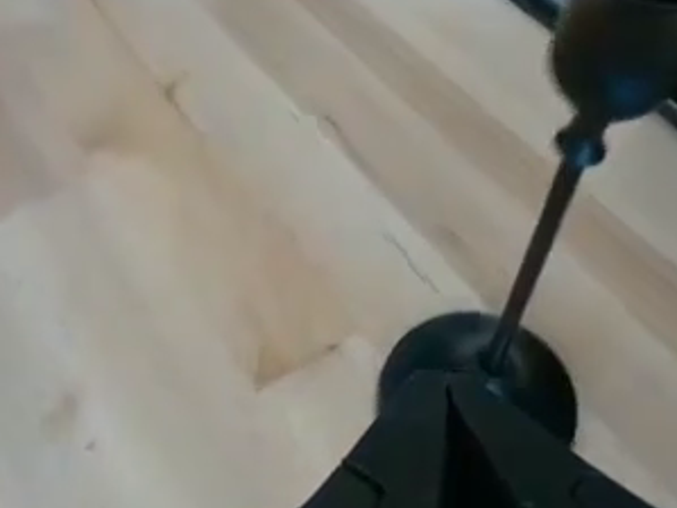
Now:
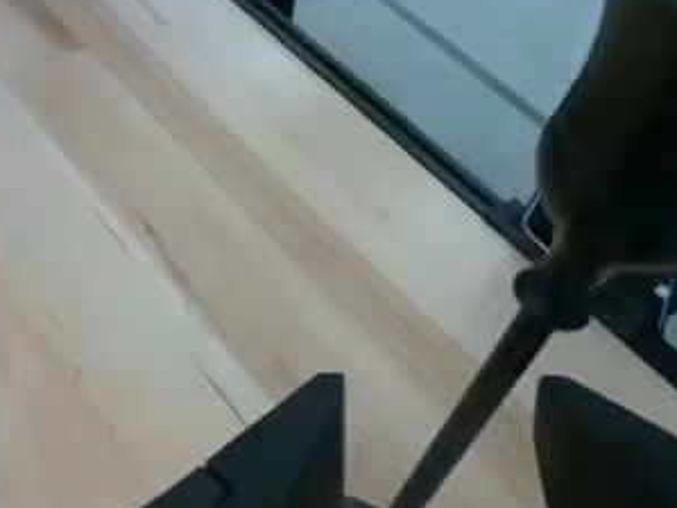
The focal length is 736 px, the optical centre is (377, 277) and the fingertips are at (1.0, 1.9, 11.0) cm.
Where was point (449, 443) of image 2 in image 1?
[534, 252]
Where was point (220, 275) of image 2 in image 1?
[389, 154]
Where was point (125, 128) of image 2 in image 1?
[304, 39]
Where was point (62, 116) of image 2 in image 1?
[255, 37]
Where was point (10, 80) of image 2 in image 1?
[214, 13]
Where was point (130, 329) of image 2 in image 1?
[326, 202]
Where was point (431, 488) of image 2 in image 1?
[529, 285]
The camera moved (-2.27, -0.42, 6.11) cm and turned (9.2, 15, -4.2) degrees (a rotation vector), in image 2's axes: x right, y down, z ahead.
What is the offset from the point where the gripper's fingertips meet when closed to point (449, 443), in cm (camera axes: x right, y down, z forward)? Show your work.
Same point in image 1: (534, 252)
Lens distortion: small
Without the rotation = (534, 252) rotated by (-9.2, -15, 4.2) degrees = (336, 375)
Parallax in x = 336 - 449 = -113 px
Pixels from centre = 336 - 377 = -41 px
Depth = (focal length * move right - pixels from centre * move ahead) / parallax = (736 * (-2.27) - (-41) * 6.11) / (-113) = (-1670.72 - (-250.51)) / (-113) = -1420.21 / (-113) = 12.6 cm
Right of the camera = (x - centre x) * depth / focal length = (449 - 377) * 12.6 / 736 = 1.2 cm
Down from the camera = (y - centre y) * depth / focal length = (443 - 277) * 12.6 / 736 = 2.8 cm
Offset = (right, down, depth) - fingertips = (1.2, 2.8, 12.6) - (1.0, 1.9, 11.0) = (0.2, 0.9, 1.6) cm
Is that point where the fingertips would close? maybe
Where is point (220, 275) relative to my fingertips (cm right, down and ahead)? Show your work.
Same point in image 1: (389, 154)
Lens distortion: small, but there's too little parallax to triangulate reliably
Depth ~ 25.4 cm
Right of the camera = (x - centre x) * depth / focal length = (220 - 377) * 25.4 / 736 = -5.4 cm
Down from the camera = (y - centre y) * depth / focal length = (275 - 277) * 25.4 / 736 = -0.1 cm
Offset = (right, down, depth) - fingertips = (-5.4, -0.1, 25.4) - (1.0, 1.9, 11.0) = (-6.4, -2.0, 14.4) cm
Is that point where the fingertips would close? no
